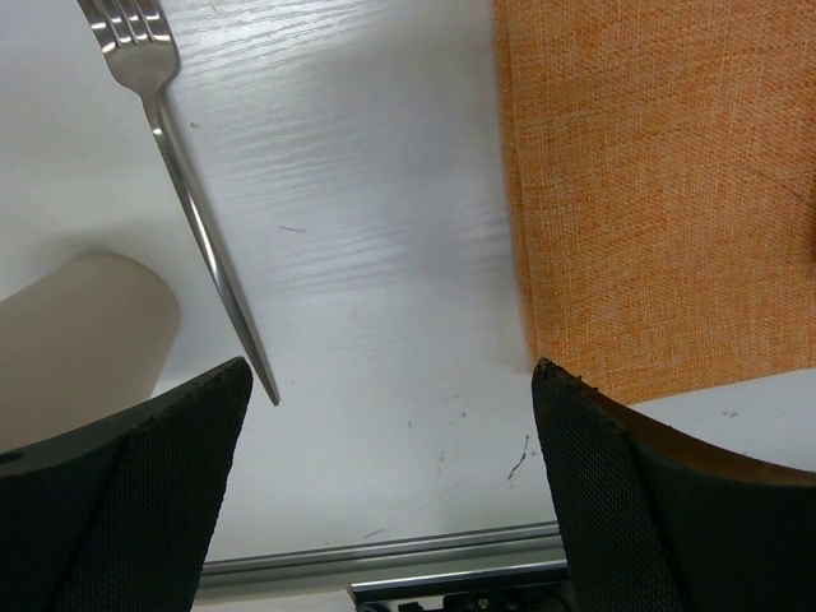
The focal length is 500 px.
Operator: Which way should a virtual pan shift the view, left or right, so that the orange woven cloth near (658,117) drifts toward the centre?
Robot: right
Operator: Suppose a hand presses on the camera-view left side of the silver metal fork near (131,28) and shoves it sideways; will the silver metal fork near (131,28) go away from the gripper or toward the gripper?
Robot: toward the gripper
